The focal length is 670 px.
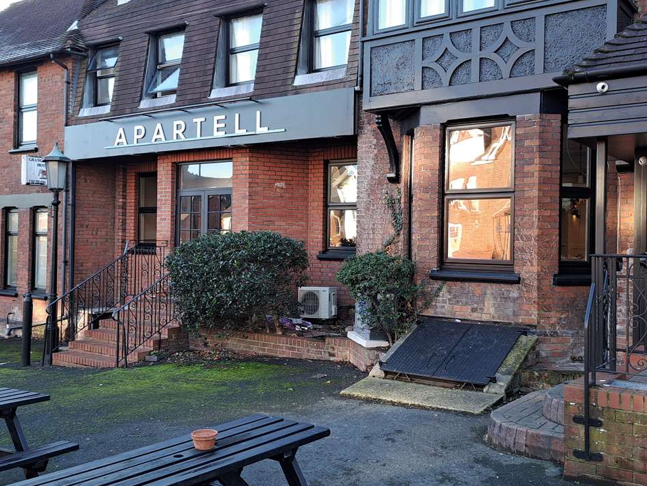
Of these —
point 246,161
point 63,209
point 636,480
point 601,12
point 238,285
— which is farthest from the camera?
point 63,209

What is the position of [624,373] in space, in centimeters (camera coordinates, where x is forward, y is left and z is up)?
(545, -243, -105)

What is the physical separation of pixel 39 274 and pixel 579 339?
12.4m

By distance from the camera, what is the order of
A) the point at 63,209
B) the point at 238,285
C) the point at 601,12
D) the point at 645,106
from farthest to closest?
the point at 63,209, the point at 238,285, the point at 601,12, the point at 645,106

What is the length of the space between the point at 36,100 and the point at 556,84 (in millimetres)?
12469

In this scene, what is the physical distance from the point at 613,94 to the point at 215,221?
828cm

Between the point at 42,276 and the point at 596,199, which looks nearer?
the point at 596,199

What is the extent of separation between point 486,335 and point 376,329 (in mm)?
1550

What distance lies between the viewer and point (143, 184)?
1507 cm

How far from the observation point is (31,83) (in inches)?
624

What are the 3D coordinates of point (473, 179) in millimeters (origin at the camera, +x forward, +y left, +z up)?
(8815, -1958, 832)

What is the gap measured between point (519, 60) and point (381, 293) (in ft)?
11.0

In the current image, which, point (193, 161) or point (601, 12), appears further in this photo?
point (193, 161)

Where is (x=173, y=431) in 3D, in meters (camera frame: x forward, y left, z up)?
(6.59, 1.47, -1.84)

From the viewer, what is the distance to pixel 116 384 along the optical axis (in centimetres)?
907

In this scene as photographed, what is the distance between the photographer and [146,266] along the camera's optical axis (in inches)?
533

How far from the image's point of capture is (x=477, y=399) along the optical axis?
7121 millimetres

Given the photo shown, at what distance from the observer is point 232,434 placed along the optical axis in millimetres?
3936

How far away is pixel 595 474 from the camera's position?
16.3 feet

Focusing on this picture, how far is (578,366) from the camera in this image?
7.85 m

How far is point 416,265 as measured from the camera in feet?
29.9

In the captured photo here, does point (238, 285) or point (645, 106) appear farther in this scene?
point (238, 285)

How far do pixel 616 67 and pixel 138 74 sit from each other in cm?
1008
